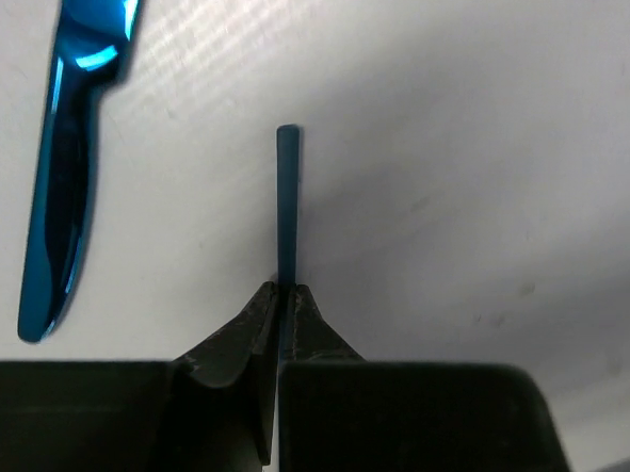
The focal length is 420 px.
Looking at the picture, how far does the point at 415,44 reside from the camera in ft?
0.40

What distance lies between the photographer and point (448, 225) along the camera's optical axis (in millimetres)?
143

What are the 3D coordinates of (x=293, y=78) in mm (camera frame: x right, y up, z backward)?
(-6, 47, -125)

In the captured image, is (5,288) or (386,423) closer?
(386,423)

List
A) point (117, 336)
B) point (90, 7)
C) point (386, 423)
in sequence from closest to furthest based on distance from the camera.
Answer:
point (386, 423)
point (90, 7)
point (117, 336)

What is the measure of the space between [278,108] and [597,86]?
96mm

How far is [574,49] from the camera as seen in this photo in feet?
0.41

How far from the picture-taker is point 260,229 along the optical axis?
0.466 feet

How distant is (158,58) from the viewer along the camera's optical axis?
12.1cm

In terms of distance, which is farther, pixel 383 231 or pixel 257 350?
pixel 383 231

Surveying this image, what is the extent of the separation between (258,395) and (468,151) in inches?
3.88

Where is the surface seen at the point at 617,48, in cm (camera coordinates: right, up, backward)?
(8.8, 5.4, -12.5)

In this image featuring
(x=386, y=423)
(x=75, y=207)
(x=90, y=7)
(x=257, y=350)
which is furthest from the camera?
(x=75, y=207)

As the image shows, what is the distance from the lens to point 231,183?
0.14 meters

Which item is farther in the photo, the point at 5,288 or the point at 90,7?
the point at 5,288

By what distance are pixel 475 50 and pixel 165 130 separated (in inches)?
3.77

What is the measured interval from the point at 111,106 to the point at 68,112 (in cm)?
1.2

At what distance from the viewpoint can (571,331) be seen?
16.1 centimetres

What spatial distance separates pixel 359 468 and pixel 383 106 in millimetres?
115

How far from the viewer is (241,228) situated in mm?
142

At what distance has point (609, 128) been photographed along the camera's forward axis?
133 millimetres

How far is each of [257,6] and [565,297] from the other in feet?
0.47

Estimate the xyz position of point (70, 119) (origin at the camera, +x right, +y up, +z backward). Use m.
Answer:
(-0.073, 0.035, -0.123)
